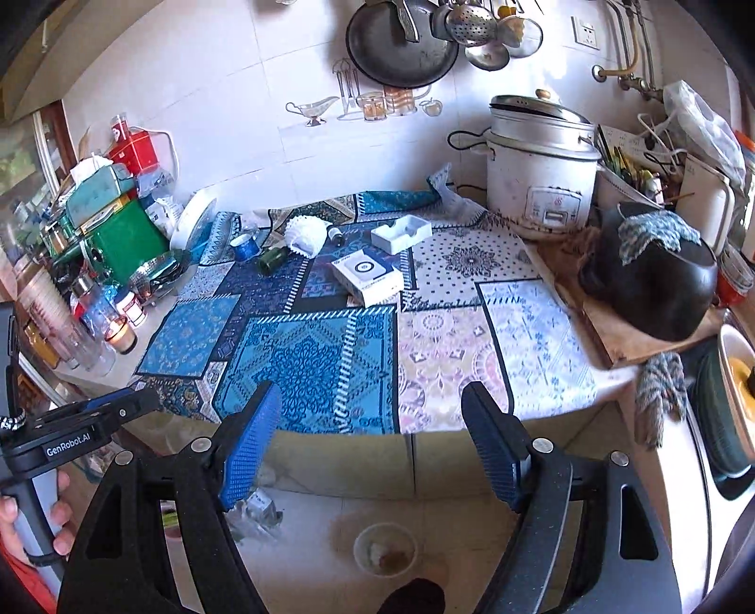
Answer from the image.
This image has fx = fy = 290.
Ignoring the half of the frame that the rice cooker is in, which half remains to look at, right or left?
left
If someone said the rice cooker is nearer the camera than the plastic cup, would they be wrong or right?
right
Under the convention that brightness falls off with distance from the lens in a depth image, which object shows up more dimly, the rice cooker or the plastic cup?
the plastic cup
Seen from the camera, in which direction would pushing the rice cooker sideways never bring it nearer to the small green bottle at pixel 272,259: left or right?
right
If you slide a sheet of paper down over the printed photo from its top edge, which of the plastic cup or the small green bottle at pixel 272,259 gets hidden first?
the small green bottle
